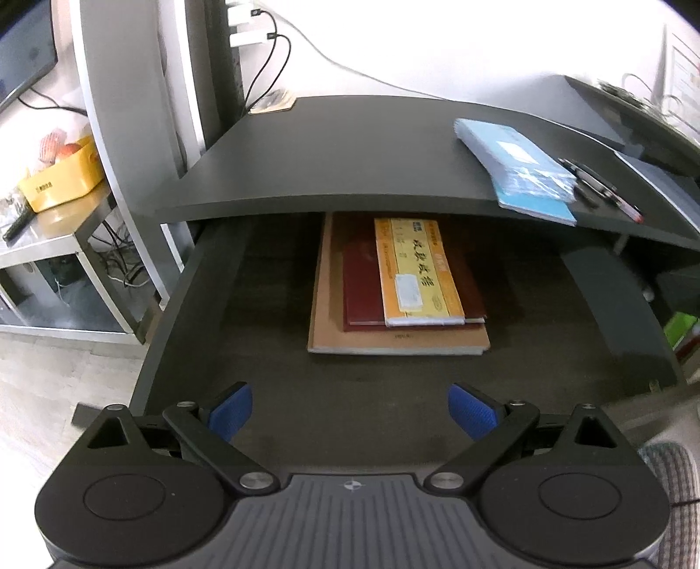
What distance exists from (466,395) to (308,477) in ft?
0.26

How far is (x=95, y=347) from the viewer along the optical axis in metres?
0.90

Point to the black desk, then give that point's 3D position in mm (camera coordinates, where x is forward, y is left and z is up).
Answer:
[350, 153], at (355, 4, 184)

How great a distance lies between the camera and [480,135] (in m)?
0.34

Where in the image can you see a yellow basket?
(61,175)

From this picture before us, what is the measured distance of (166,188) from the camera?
1.781 feet

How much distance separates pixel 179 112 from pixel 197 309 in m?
0.42

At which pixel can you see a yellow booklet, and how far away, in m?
(415, 271), 0.376 m

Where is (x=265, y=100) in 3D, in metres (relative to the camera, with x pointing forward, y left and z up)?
(0.549, 0.180, 0.427)

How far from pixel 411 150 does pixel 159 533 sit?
41.2 centimetres

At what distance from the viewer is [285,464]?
0.852ft

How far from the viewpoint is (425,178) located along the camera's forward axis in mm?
311

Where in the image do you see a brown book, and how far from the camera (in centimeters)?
(393, 341), 33.0 centimeters

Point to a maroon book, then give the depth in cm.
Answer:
(363, 280), 37.3 cm

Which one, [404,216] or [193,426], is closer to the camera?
[193,426]

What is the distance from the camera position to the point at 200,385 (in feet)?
0.99

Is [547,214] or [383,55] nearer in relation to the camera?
[547,214]

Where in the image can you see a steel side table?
[43, 236]

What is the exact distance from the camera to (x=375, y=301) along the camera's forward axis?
1.150 ft

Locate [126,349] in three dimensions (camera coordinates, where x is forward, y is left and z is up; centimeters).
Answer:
(89.6, 76.2, -13.4)

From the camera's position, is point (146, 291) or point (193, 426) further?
point (146, 291)

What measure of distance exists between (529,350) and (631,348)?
0.548ft

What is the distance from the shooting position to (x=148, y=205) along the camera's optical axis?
0.57 metres
